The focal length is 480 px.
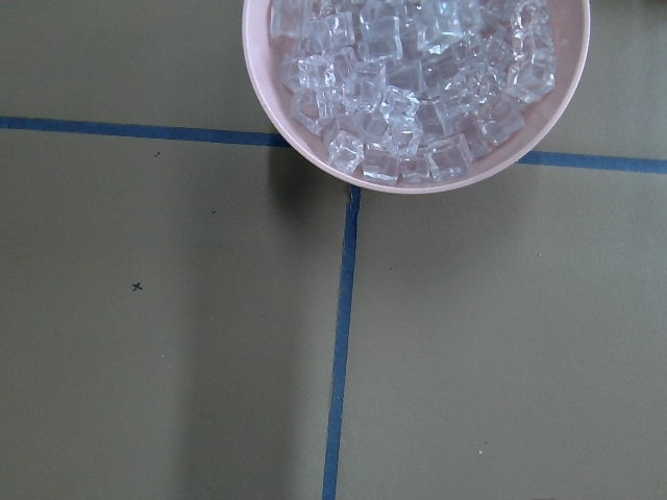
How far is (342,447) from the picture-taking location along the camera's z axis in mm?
377

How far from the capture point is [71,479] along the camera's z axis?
386 millimetres

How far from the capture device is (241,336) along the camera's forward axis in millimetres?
382

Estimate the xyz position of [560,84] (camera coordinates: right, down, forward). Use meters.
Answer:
(0.137, -0.099, 0.292)

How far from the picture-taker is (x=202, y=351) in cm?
38.4

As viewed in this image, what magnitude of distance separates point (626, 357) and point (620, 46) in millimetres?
241

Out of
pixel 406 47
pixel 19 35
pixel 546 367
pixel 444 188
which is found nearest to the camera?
pixel 444 188

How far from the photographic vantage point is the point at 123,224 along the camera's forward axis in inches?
15.30

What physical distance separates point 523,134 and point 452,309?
143 millimetres

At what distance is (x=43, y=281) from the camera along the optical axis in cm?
39.1

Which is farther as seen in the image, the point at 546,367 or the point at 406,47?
the point at 546,367

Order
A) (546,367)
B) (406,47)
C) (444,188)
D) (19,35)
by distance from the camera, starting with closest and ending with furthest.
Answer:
(444,188)
(406,47)
(546,367)
(19,35)

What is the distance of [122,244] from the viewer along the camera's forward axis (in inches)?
15.29

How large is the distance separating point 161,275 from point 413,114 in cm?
23.1

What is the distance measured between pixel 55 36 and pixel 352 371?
364 millimetres

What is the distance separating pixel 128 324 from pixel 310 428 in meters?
0.167

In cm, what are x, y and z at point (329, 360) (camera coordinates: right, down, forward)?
(-0.4, 8.8, 37.9)

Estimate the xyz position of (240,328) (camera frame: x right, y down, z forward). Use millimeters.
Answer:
(-75, 64, 383)

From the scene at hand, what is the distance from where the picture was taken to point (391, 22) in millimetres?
312

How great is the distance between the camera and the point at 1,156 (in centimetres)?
39.5

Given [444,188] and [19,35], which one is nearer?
[444,188]

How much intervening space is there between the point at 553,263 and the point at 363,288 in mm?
148

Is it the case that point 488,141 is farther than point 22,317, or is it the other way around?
point 22,317
